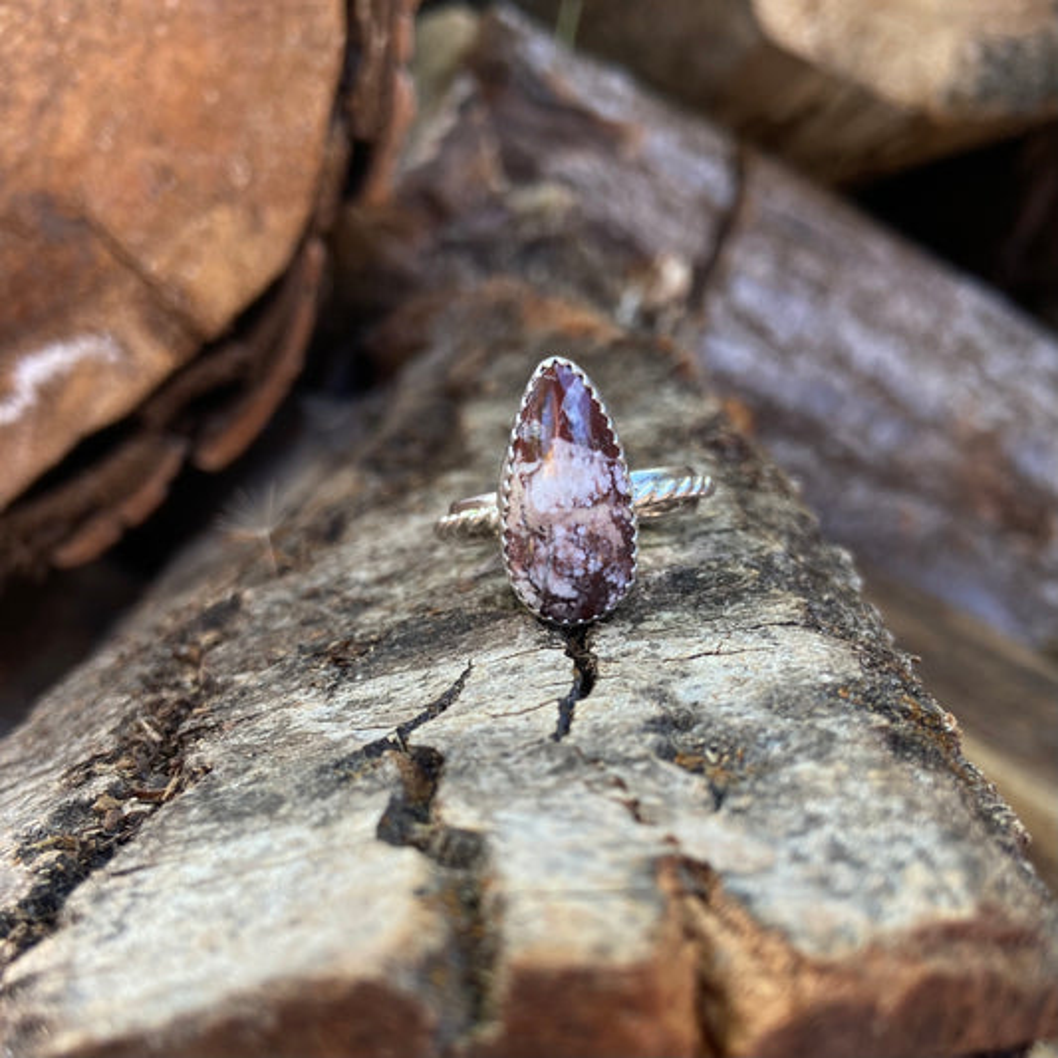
What's the depth to the twisted silver band?
A. 7.3 cm B. 11.9 cm

B

How long is the silver bezel in reality?
A. 2.0 cm B. 4.2 cm

A

How far should the jaws open to grab the silver bezel?

1.0 cm

Next: overall length of the twisted silver band.

2.2 cm

